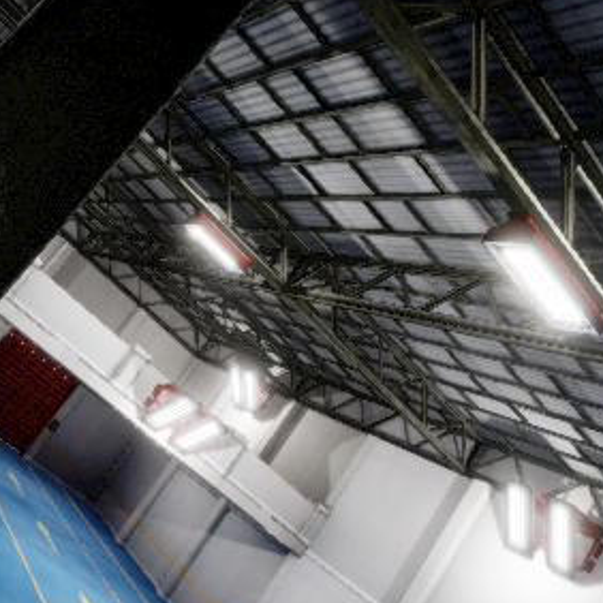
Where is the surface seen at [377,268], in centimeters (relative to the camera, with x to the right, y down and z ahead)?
(136, -70, 1408)

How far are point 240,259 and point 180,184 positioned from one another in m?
2.06

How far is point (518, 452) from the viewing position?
62.5 ft

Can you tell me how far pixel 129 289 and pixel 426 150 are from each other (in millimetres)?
21526

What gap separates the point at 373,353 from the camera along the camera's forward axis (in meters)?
19.5

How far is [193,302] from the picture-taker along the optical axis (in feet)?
74.6

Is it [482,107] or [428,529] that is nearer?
[482,107]

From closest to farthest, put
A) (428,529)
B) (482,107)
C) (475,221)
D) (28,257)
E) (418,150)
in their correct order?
1. (28,257)
2. (482,107)
3. (418,150)
4. (475,221)
5. (428,529)

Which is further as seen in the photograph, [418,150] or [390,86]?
[418,150]

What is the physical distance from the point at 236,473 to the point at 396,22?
14.8m

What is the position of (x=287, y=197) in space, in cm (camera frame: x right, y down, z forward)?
(-36, -213, 1394)

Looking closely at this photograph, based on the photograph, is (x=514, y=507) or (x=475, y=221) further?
(x=514, y=507)

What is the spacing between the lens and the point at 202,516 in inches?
975

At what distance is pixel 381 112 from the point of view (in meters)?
9.89

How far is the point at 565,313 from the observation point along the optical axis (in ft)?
28.5

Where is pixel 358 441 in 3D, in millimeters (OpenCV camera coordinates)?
(1538, 4296, 22742)

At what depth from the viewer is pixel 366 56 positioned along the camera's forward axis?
8918 mm

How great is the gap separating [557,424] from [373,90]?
31.0ft

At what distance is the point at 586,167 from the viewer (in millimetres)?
8465

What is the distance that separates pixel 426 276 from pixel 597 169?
15.8ft

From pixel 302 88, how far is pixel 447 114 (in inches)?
148

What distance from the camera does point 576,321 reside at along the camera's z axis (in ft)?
28.7

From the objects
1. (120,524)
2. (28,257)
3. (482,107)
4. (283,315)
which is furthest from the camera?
(120,524)
